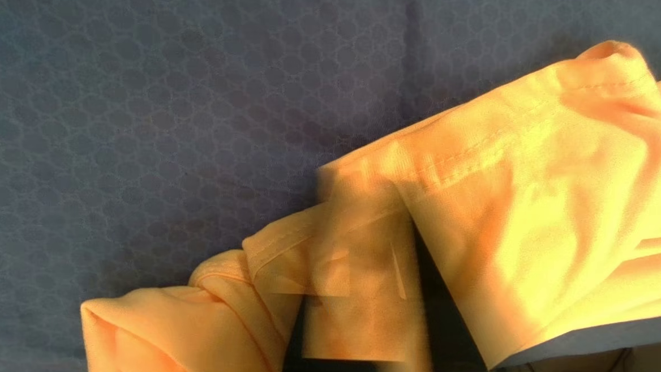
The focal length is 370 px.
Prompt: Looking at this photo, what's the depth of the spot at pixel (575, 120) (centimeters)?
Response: 12.7 centimeters.

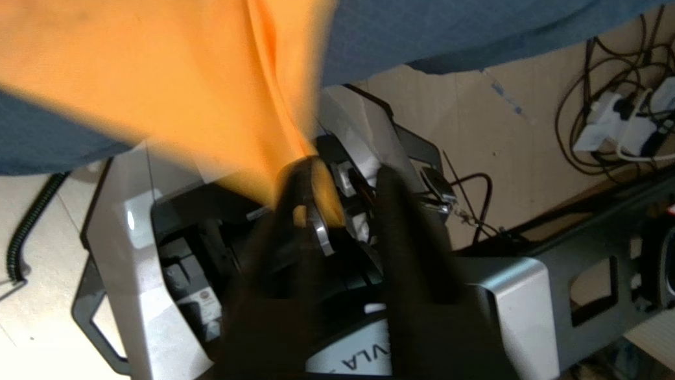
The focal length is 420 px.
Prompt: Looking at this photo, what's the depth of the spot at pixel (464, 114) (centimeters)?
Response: 91.8 centimeters.

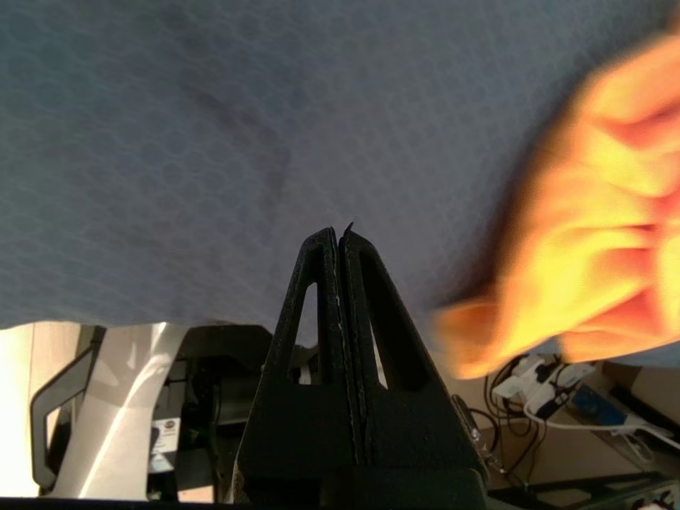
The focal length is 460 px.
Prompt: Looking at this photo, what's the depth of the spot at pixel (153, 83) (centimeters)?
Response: 11.8 centimeters.

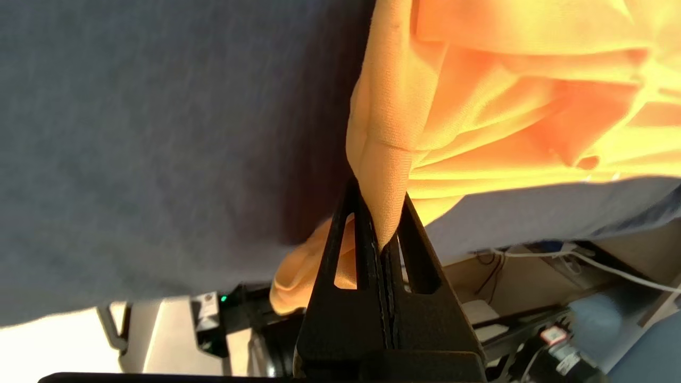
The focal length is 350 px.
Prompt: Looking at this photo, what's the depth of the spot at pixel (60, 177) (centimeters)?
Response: 11.2 centimeters.

